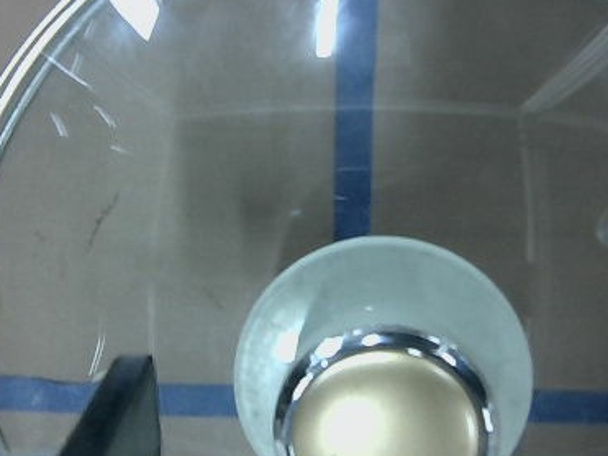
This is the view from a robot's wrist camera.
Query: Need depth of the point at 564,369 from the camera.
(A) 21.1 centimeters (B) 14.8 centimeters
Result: (A)
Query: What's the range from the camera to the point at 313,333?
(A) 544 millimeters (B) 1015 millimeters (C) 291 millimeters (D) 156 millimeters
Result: (D)
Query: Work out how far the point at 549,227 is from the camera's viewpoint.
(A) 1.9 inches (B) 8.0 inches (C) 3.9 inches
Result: (B)
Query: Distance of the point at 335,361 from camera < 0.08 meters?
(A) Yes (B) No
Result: (B)
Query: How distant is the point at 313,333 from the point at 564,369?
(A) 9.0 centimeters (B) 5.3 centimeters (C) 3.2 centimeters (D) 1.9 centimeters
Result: (A)
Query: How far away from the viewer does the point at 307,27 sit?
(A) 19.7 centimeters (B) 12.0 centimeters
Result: (A)
